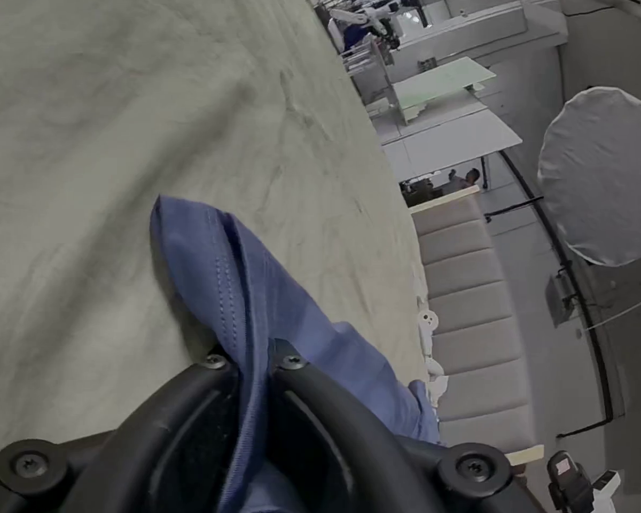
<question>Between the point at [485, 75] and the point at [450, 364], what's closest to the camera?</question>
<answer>the point at [450, 364]</answer>
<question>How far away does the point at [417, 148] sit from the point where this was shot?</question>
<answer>3.30 m</answer>
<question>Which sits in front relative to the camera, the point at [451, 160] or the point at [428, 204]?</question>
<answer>the point at [428, 204]</answer>
